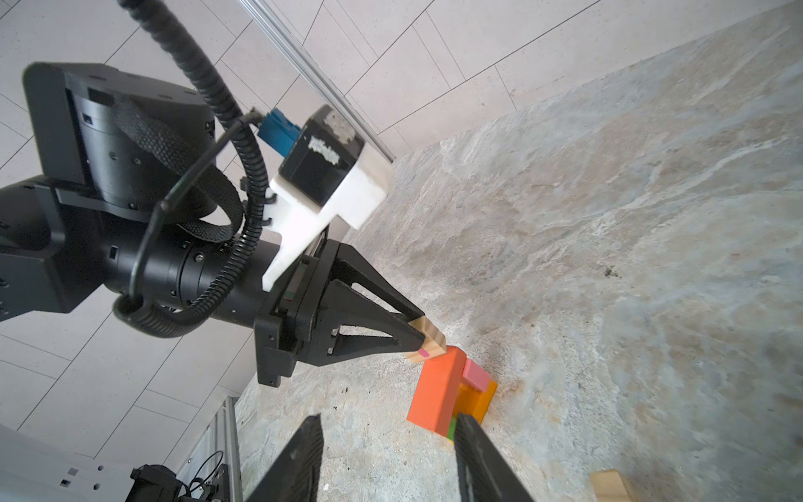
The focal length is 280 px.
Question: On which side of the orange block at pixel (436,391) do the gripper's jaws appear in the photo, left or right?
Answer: Left

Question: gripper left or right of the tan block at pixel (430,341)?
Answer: Left

